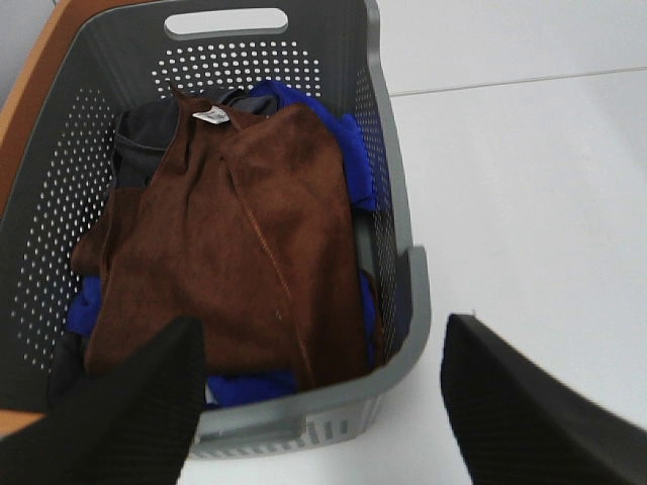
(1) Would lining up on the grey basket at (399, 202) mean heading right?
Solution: yes
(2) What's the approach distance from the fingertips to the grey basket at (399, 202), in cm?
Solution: 19.9
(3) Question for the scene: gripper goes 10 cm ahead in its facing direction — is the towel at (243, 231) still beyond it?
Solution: yes
